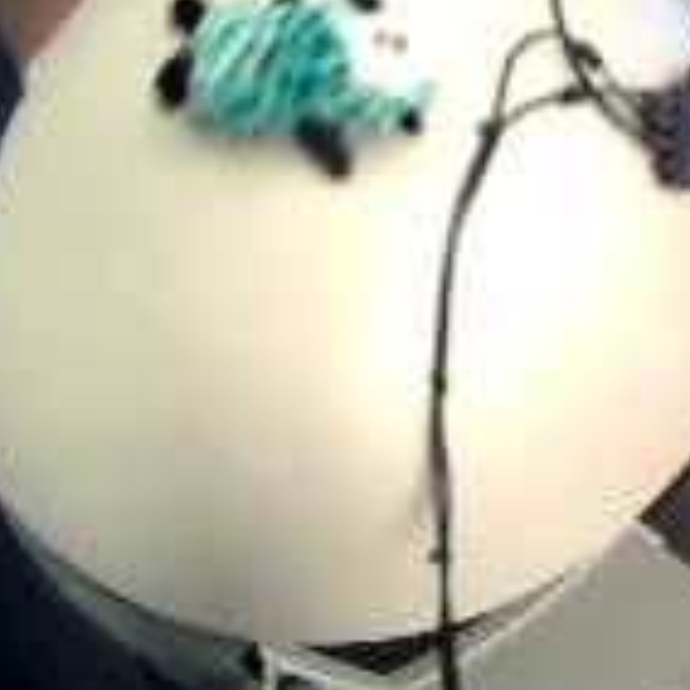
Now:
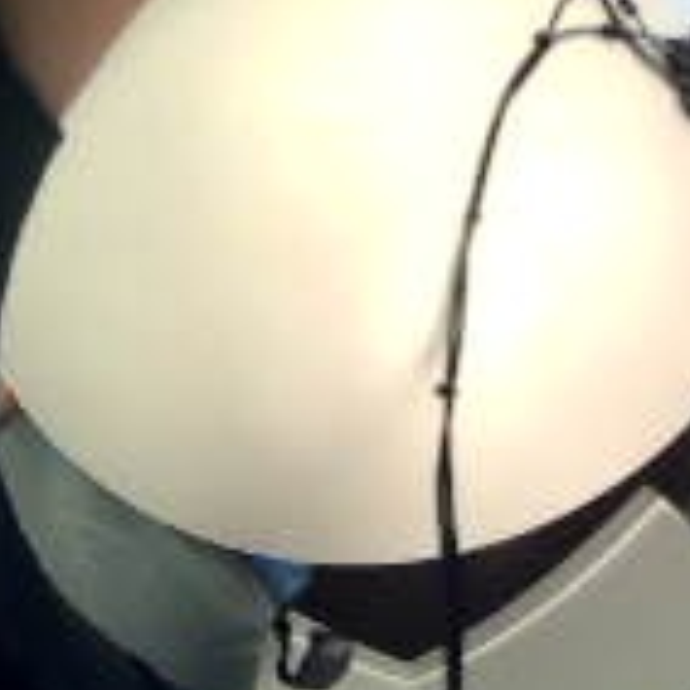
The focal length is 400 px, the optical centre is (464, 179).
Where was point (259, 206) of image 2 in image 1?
[152, 318]
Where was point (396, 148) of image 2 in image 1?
[297, 253]
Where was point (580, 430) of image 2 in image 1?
[524, 529]
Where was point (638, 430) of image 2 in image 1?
[590, 521]
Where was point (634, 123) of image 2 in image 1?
[596, 199]
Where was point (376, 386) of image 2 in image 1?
[296, 501]
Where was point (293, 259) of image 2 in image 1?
[194, 377]
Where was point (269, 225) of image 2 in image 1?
[165, 340]
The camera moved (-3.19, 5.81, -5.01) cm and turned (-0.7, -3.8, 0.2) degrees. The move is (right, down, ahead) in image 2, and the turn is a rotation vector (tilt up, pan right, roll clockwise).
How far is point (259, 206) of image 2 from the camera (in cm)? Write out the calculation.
In image 1: (152, 318)
Lens distortion: too large to triangulate
Estimated depth ~ 22.8 cm
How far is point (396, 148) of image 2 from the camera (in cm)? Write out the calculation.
In image 1: (297, 253)
Lens distortion: too large to triangulate
Estimated depth ~ 25.7 cm
